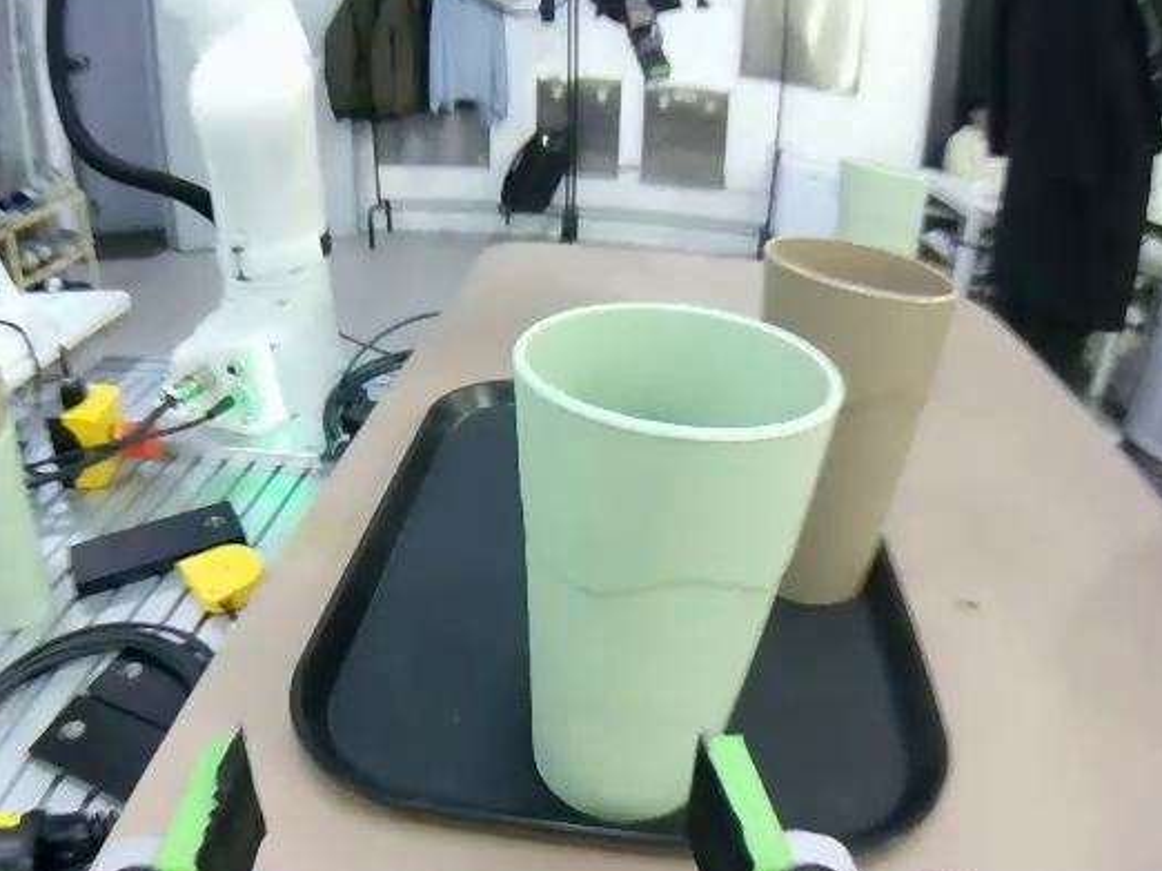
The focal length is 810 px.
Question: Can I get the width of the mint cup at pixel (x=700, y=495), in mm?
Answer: 74 millimeters

